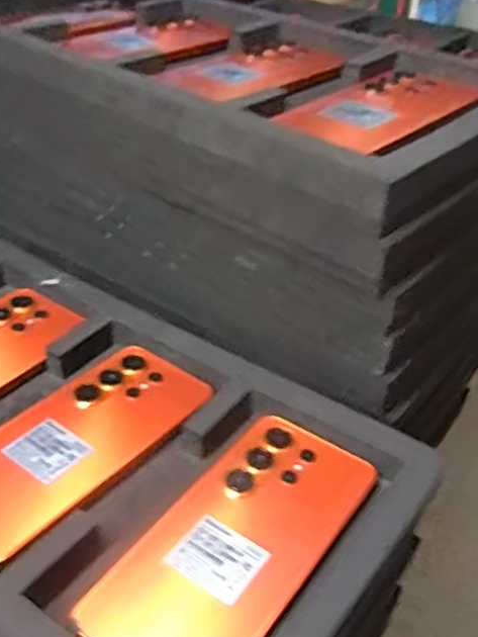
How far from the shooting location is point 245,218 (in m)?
0.424

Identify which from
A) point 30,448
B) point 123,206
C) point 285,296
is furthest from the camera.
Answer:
point 123,206

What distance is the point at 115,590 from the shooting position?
291mm

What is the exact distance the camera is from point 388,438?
14.58 inches

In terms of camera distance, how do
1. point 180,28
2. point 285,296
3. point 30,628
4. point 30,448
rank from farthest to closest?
point 180,28 → point 285,296 → point 30,448 → point 30,628

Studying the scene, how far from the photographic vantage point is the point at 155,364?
42.9 cm

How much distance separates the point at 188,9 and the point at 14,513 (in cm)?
49.7

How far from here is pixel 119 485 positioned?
35.7cm

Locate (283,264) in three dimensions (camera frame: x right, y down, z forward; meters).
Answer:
(0.028, -0.033, 0.420)

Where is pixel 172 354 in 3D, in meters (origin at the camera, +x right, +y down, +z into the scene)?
(-0.045, 0.025, 0.436)

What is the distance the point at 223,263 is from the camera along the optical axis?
46.3 centimetres

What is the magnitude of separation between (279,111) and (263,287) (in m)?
0.114

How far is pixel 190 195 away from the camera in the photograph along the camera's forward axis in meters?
0.452

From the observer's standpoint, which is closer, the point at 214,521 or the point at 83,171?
the point at 214,521

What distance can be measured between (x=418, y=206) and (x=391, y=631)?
41.75 inches

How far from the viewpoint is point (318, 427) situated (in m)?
0.380

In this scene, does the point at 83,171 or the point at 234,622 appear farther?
the point at 83,171

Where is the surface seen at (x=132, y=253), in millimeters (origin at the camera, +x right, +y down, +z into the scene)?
(-84, -50, 524)

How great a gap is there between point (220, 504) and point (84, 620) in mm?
93

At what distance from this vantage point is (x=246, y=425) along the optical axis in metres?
0.383

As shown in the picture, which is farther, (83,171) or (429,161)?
(83,171)

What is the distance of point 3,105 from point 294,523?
0.422m

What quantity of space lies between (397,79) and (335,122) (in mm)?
94
